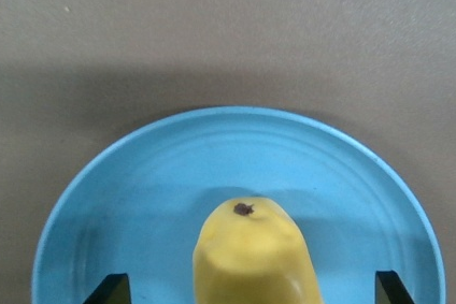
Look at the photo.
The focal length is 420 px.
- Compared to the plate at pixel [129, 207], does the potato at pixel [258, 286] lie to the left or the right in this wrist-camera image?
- Right
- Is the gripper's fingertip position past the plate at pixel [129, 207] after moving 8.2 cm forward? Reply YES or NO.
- YES
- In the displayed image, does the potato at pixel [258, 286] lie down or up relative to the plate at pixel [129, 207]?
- Down
